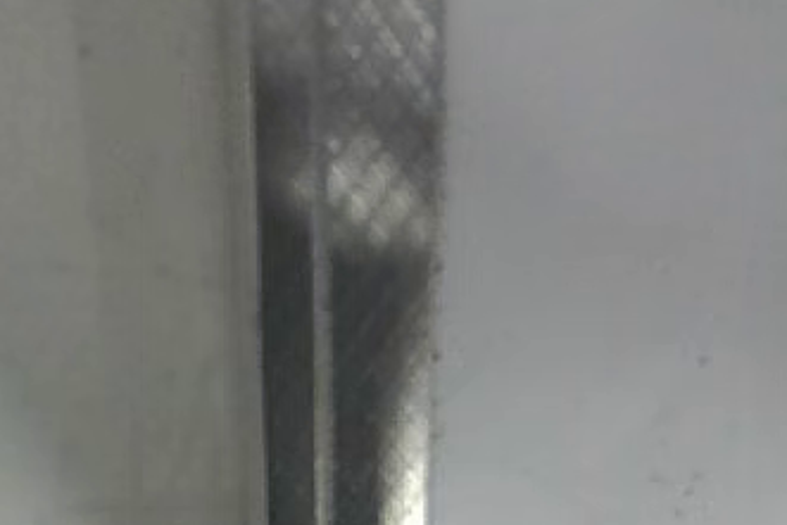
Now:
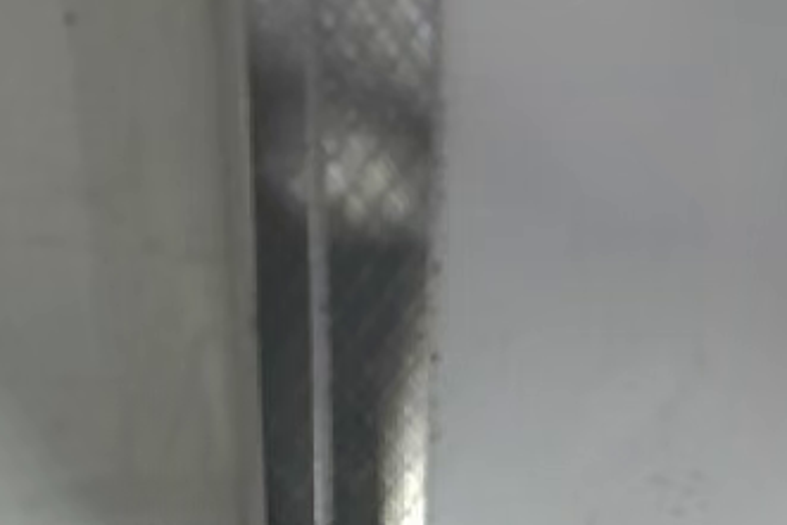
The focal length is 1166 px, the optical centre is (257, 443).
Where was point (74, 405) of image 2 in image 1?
[79, 420]
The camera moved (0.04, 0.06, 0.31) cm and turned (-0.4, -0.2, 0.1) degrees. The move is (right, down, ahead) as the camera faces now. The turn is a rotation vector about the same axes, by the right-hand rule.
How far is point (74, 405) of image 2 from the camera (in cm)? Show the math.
In image 1: (79, 420)
Lens distortion: small
Without the rotation = (79, 420) rotated by (0.4, 0.2, -0.1) degrees = (83, 412)
Parallax in x = 83 - 74 = 9 px, too small to triangulate
Estimated depth ≈ 11.1 cm
